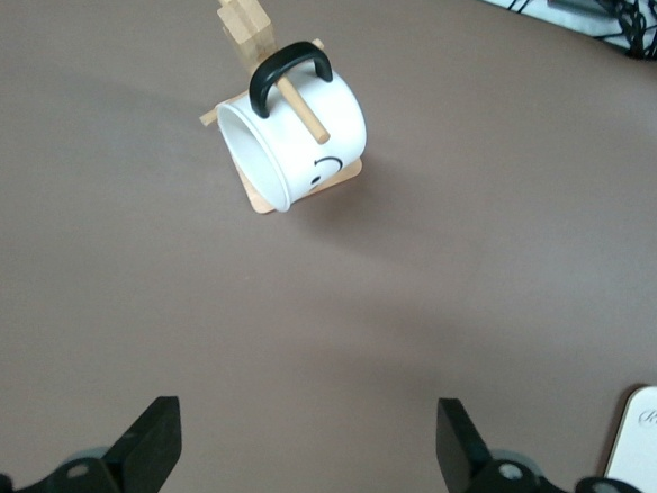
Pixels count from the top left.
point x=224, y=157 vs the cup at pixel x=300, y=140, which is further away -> point x=224, y=157
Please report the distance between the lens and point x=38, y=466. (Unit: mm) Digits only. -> 612
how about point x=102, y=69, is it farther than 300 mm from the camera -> Yes
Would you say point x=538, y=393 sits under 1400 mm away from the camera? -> Yes
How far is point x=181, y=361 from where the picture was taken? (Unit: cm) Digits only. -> 61.2
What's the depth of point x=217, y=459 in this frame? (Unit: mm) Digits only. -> 613
